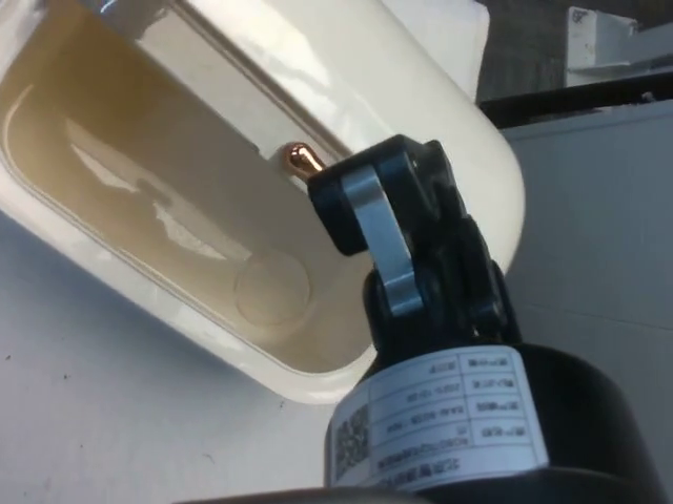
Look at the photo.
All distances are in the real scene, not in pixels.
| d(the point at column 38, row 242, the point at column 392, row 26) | 13 in |
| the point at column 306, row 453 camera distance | 24 in |
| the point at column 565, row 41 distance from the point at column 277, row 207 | 58 in |
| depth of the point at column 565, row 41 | 69 in |
